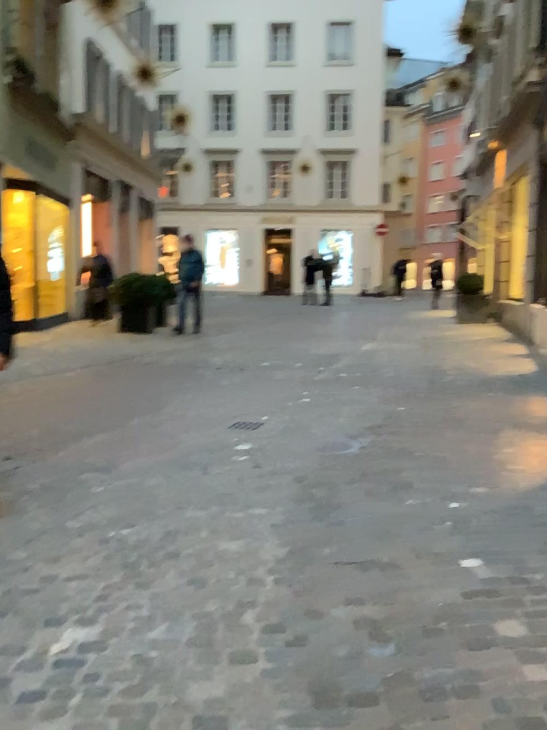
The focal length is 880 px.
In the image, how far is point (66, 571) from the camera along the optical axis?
358cm

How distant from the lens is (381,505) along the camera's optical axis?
14.4ft

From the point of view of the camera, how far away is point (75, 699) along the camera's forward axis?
254cm

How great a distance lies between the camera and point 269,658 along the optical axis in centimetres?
275

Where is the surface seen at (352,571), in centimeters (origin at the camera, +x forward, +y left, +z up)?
(348, -31, -82)

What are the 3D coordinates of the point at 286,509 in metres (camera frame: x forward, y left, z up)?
(4.38, -0.06, -0.72)

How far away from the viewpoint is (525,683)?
2.51m

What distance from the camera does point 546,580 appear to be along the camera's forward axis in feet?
10.8

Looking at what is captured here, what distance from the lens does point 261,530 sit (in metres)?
4.06

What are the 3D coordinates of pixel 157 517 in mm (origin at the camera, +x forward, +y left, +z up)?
(4271, 553, -733)

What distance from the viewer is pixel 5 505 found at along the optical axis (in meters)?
4.55

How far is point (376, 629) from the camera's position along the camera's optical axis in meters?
2.93
